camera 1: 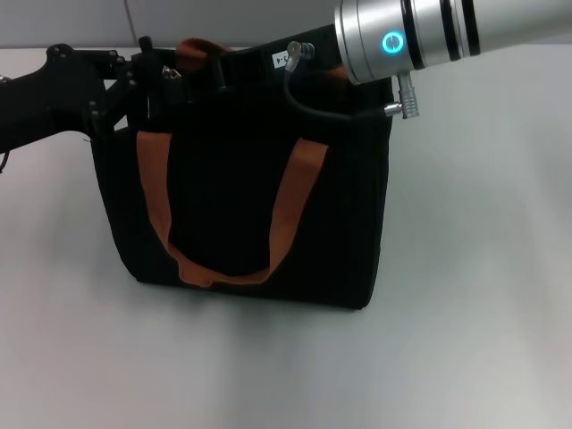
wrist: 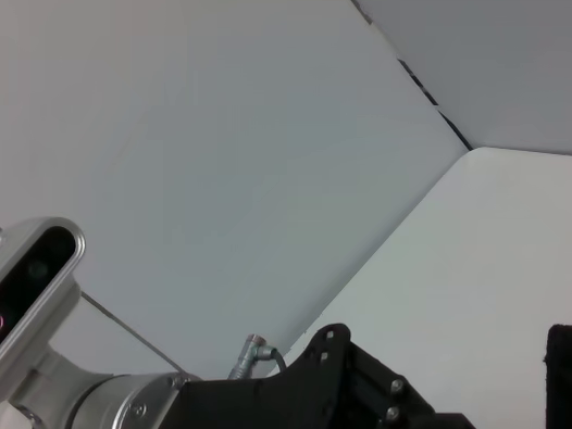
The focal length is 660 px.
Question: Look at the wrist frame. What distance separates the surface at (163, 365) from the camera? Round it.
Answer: roughly 0.70m

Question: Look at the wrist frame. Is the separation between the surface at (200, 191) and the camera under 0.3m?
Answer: no

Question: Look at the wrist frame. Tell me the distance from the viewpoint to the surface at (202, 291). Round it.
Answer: roughly 0.70m

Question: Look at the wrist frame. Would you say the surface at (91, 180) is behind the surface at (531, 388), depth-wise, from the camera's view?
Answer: yes

